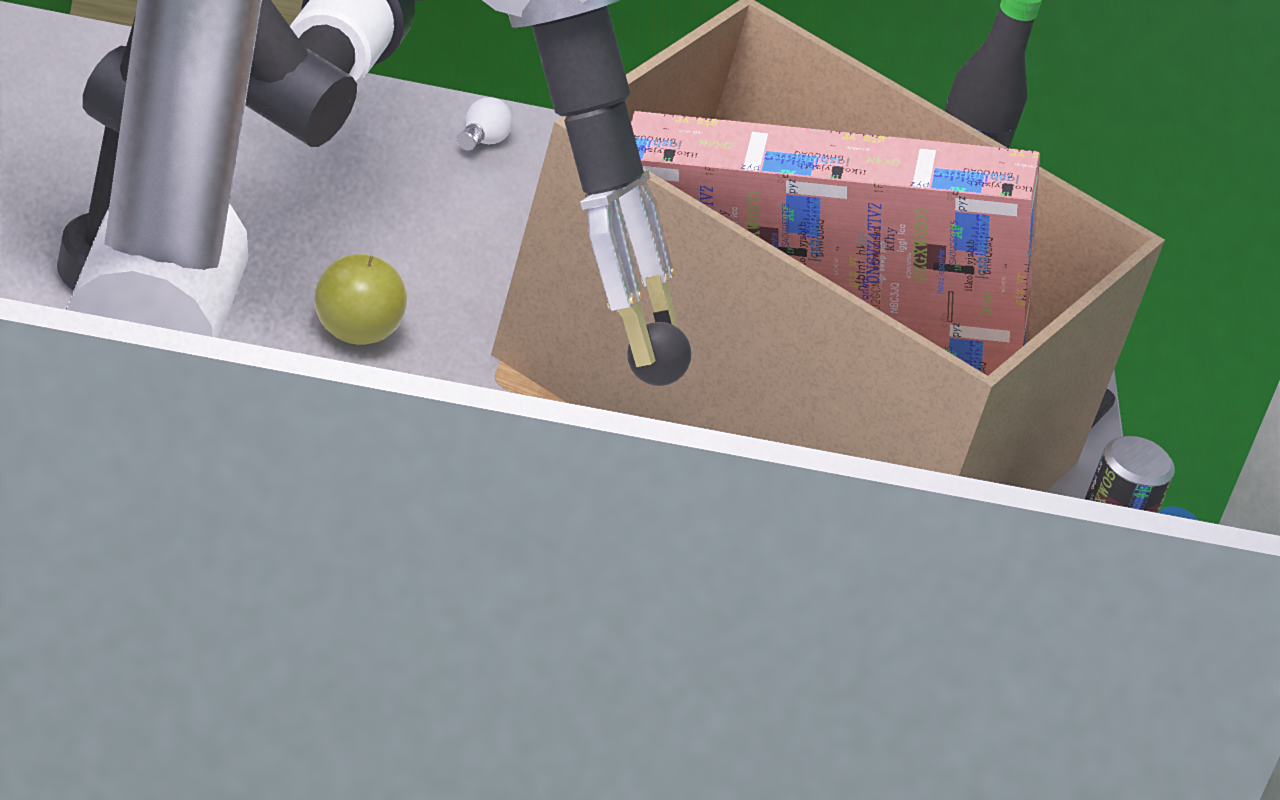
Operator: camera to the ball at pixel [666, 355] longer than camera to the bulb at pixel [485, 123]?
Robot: no
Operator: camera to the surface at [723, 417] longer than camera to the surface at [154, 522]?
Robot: yes
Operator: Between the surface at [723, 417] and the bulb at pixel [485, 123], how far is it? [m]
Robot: 0.41 metres
